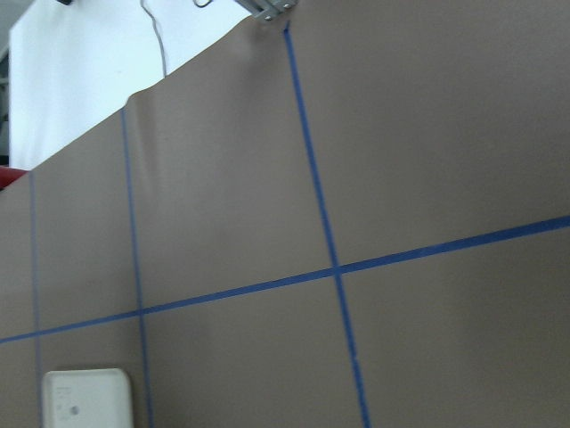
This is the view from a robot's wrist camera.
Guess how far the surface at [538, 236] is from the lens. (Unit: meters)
The camera depth at the surface at [538, 236] is 0.381 metres.
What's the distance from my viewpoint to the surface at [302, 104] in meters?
The surface at [302, 104] appears at a camera distance of 0.555 metres.
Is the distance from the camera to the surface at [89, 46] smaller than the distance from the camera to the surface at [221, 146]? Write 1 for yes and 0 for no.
0
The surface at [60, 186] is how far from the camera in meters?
The z-distance from the camera to the surface at [60, 186] is 0.936 metres.
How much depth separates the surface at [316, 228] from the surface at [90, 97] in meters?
The surface at [90, 97] is farther from the camera than the surface at [316, 228] by 0.578 metres.
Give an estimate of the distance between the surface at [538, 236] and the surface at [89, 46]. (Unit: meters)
Taking depth into account, the surface at [538, 236] and the surface at [89, 46] are 1.178 metres apart.
